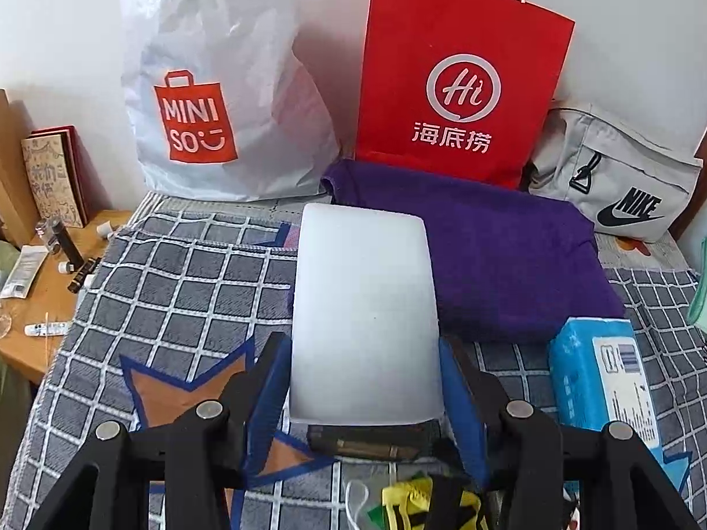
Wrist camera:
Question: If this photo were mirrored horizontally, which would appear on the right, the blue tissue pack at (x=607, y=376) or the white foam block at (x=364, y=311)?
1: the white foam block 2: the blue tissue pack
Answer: 1

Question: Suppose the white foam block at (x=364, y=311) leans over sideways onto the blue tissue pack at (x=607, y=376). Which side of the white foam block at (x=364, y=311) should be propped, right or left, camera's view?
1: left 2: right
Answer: 2

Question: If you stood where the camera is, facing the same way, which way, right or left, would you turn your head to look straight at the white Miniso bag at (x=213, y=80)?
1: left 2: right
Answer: 1

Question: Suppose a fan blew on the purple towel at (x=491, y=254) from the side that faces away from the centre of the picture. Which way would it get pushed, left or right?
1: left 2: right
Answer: 1

